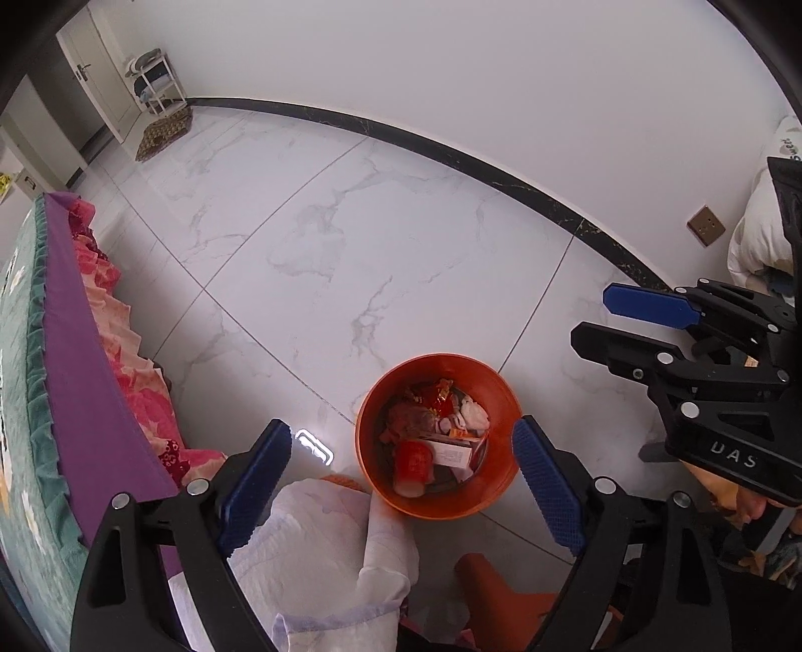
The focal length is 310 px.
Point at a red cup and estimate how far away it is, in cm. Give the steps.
Pixel: (413, 456)
Edges: (394, 468), (433, 470)
Span in the image = √((433 − 394)² + (470 − 468)²) = 39 px
Real span ≈ 6.9 cm
Depth = focal length × real span / span in the image = 310 × 6.9 / 39 = 54.8 cm
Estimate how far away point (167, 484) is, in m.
0.282
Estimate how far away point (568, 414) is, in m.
0.633
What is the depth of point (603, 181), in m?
0.586
